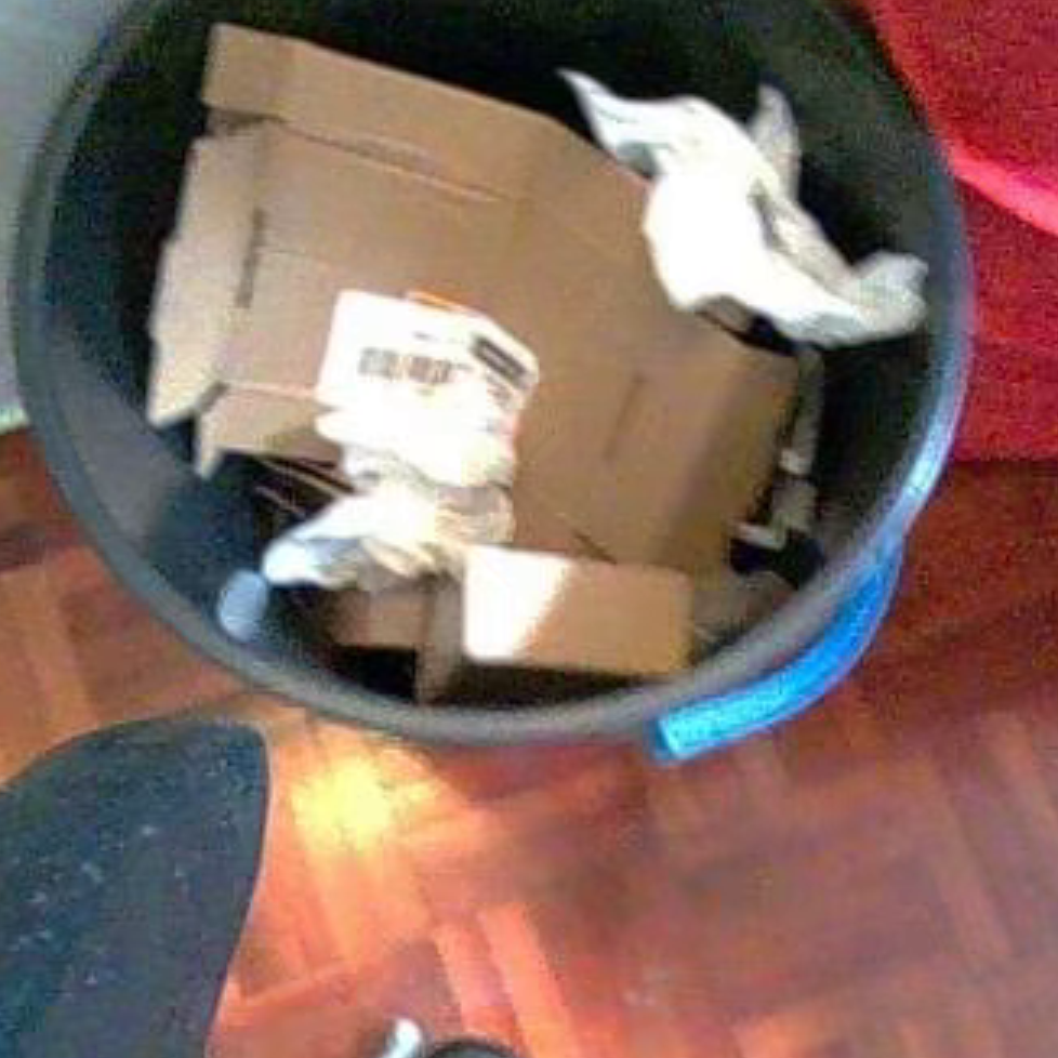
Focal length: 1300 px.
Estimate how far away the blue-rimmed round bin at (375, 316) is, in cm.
41.0
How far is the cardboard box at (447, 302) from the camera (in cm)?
46.7
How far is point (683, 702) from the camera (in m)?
0.39
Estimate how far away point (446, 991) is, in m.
0.65
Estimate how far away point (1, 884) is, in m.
0.07
